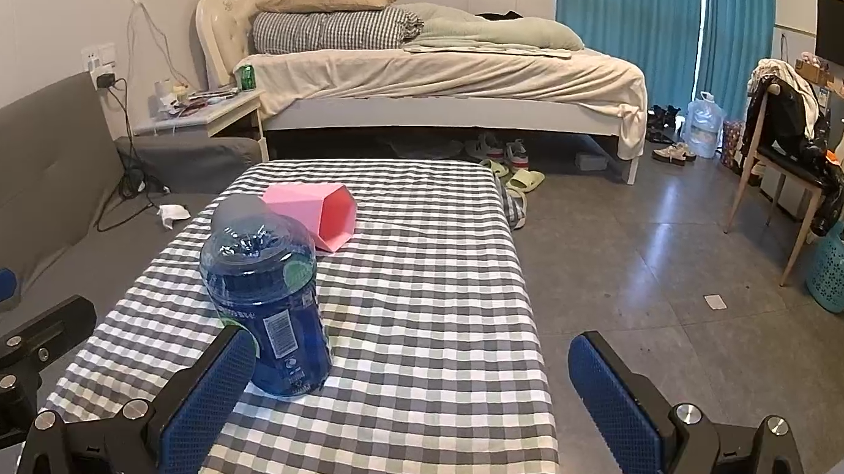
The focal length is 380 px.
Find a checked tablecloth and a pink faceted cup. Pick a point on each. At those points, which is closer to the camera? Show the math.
Checked tablecloth: pixel (445, 300), depth ≈ 31.7 cm
Pink faceted cup: pixel (316, 208), depth ≈ 35.5 cm
Compare the depths: 31.7 < 35.5
Closer: checked tablecloth
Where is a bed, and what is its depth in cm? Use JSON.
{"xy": [445, 74], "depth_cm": 157.3}
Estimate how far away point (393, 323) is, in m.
0.295
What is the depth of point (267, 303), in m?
0.191
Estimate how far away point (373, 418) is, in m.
0.218
